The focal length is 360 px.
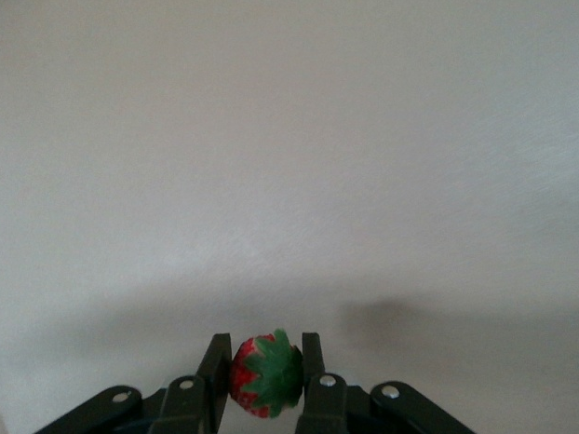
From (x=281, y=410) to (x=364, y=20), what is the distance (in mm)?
220

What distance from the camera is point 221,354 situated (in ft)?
0.459

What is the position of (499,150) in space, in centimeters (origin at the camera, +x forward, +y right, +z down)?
(19.3, 11.3, -3.6)

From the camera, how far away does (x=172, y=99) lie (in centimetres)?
27.5

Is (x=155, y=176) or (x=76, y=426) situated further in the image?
(x=155, y=176)

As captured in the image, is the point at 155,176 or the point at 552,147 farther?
the point at 155,176

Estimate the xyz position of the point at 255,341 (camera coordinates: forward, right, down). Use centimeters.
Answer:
(14.0, -1.3, 4.9)

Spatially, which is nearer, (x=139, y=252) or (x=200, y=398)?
(x=200, y=398)

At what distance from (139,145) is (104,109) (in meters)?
0.051

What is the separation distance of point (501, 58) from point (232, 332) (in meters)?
0.233

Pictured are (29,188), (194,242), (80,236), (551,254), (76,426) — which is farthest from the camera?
(29,188)

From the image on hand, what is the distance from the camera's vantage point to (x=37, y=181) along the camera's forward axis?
0.327 m

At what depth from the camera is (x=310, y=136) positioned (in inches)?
9.18

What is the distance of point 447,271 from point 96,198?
0.893ft

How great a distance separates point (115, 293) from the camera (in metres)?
0.287

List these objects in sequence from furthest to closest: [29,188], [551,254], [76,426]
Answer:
[29,188] → [551,254] → [76,426]

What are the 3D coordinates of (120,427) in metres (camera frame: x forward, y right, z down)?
(0.101, -0.048, 0.060)

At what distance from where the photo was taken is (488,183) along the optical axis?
0.639 feet

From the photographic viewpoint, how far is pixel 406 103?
8.37 inches

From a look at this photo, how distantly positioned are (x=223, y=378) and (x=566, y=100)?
0.699 feet

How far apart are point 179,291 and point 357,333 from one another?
0.436 feet

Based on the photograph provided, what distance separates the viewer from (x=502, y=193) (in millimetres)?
192

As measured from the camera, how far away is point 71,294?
0.306 m
